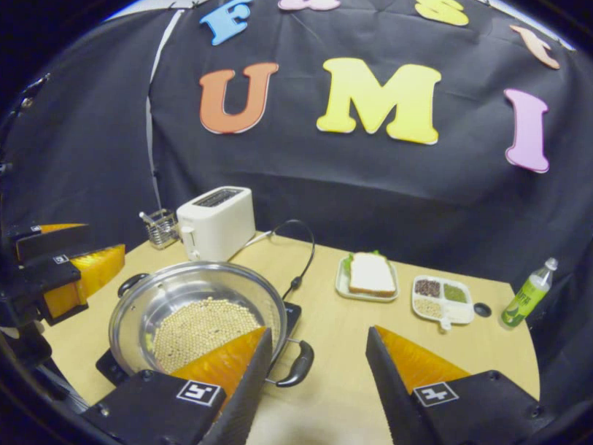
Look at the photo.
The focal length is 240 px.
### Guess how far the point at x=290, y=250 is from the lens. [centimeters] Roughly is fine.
67

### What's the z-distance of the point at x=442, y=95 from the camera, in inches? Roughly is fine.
20

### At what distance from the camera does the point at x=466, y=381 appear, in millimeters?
53

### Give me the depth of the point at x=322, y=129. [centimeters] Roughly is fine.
66

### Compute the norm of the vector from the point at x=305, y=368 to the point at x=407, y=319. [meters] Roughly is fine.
0.30

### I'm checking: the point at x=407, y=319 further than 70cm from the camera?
Nope

